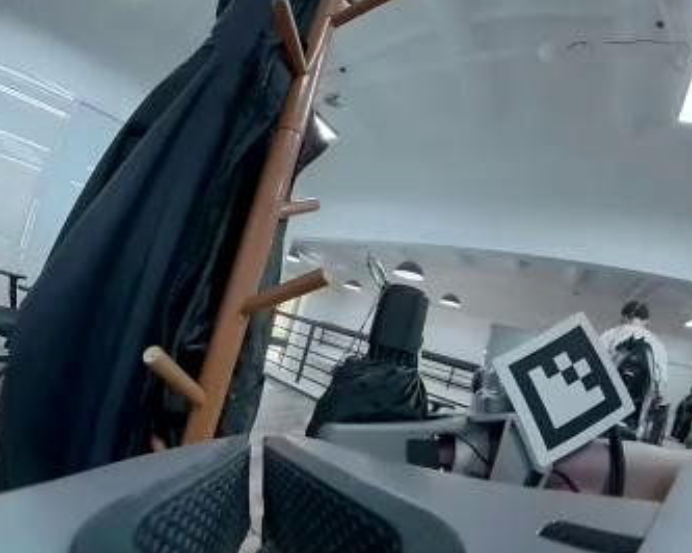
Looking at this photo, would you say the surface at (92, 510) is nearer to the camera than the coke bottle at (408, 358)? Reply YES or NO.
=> I'd need a view that shows the coke bottle, and this one doesn't.
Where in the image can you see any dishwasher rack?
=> This photo doesn't show any dishwasher rack.
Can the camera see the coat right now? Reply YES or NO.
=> YES.
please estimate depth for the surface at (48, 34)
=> Its depth is about 1.74 meters.
